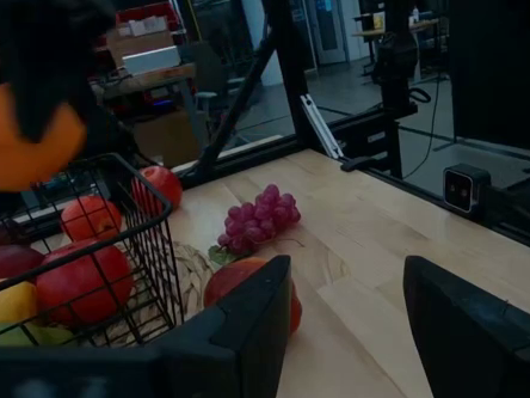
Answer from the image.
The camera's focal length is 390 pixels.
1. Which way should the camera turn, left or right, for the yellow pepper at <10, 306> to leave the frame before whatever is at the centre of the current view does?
right
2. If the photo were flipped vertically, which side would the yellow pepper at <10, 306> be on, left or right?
left
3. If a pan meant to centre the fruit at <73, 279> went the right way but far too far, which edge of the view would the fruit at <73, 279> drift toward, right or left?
right
